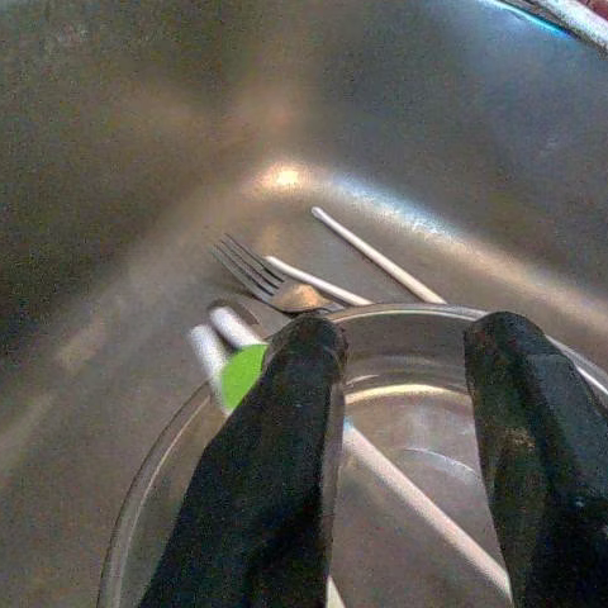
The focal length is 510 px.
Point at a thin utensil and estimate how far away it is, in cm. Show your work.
Position in the image: (291, 297)
Edges: (213, 248), (313, 310)
Apparent size = √((313 − 213)² + (310 − 248)²) = 118 px
Physical size ≈ 6.4 cm
Depth = focal length × physical size / apparent size = 510 × 6.4 / 118 = 27.7 cm
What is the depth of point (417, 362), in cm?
19.2
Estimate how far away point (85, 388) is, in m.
0.21
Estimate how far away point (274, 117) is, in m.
0.27
